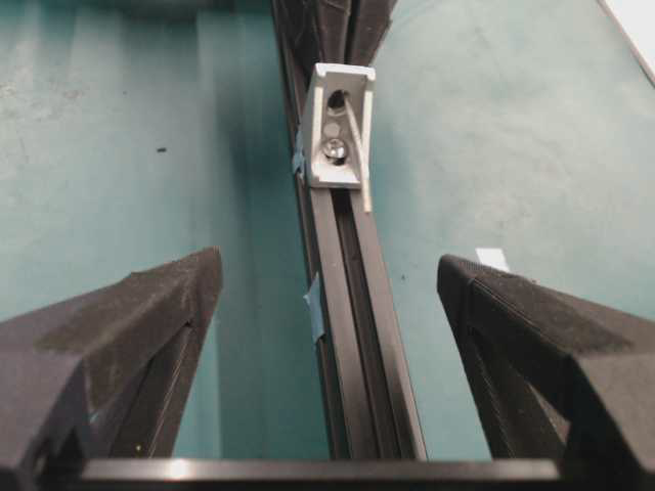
How far do you reckon pixel 208,423 is from the rail at 353,308, in inches? Answer in JSON. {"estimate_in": 2.1}
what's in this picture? a dark grooved metal bar with a small silver bracket screwed to it sits over a worn teal surface, with dark gripper fingers on the left and right.
Let me know the depth of the rail at 353,308. Answer in inches. Answer in JSON. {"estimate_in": 7.3}
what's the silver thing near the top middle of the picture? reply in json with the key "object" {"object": "metal bracket"}
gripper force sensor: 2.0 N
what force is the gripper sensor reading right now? 2.0 N
What is the distance between pixel 394,168 and pixel 609,39, measured point to point, in inches? Answer in JSON. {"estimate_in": 7.4}
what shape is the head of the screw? it's round.
So how far away from us is pixel 528,124 in this picture, in inches? Answer in JSON. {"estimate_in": 12.1}
